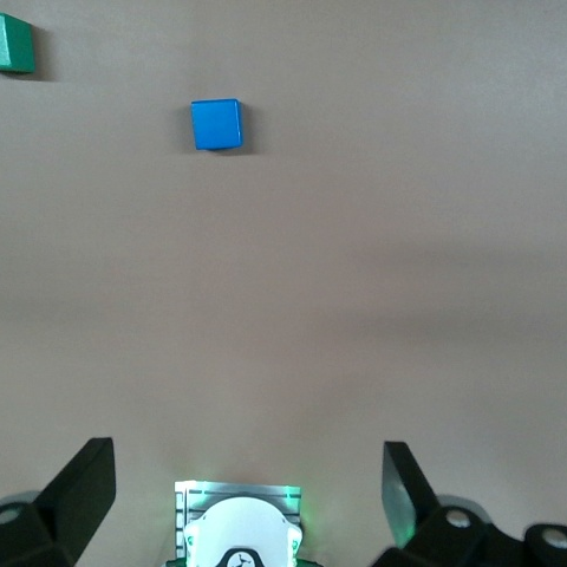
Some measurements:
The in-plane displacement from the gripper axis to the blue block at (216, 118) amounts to 0.058 meters left and 0.199 meters up.
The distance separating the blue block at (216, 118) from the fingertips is 0.408 meters.
